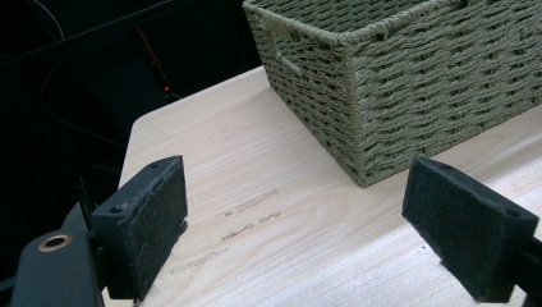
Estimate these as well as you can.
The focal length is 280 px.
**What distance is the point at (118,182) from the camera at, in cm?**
123.7

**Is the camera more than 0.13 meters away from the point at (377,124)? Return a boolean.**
true

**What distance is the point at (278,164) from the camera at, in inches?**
11.1

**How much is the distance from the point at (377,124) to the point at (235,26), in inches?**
50.1

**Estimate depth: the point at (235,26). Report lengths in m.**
1.303

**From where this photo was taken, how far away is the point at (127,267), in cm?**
6.6

